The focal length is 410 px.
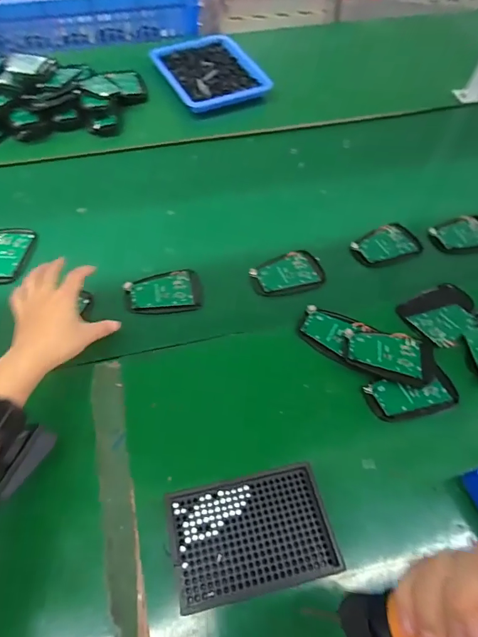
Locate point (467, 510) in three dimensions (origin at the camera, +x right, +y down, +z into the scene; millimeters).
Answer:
(214, 180, 398)

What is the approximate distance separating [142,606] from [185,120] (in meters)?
0.740

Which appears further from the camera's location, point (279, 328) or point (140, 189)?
point (140, 189)

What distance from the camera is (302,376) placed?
46.6 centimetres

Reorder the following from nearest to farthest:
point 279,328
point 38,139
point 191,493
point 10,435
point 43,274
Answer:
point 10,435 → point 191,493 → point 43,274 → point 279,328 → point 38,139

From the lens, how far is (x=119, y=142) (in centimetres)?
69.7

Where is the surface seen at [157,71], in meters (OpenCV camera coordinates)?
(-0.163, -0.489, 0.794)

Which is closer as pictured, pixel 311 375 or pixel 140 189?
pixel 311 375

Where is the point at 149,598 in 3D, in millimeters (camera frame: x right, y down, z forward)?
(-75, 234, 341)

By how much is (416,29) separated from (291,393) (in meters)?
0.765

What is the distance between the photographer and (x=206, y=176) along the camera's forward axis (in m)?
0.688

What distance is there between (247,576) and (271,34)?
3.472ft

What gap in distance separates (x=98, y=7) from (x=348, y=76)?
0.547 meters

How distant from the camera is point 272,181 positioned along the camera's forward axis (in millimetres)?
677

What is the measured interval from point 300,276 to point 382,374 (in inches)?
6.58

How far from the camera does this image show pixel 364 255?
0.575 metres

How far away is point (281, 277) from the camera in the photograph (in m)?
0.545

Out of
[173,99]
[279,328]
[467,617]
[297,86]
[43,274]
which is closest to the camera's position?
[467,617]

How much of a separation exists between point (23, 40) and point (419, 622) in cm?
109.6

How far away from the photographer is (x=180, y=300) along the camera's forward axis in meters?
0.519

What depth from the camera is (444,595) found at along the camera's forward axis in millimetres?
192

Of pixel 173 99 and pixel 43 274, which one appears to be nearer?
pixel 43 274

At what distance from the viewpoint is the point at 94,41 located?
859 mm
